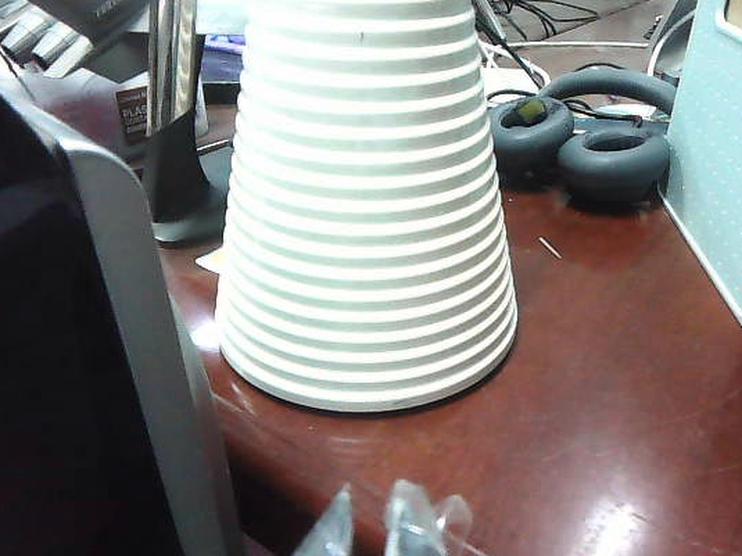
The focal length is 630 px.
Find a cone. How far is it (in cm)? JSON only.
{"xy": [371, 169], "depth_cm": 26.1}
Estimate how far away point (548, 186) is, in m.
0.52
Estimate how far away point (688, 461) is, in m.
0.27
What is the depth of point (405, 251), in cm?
27.8
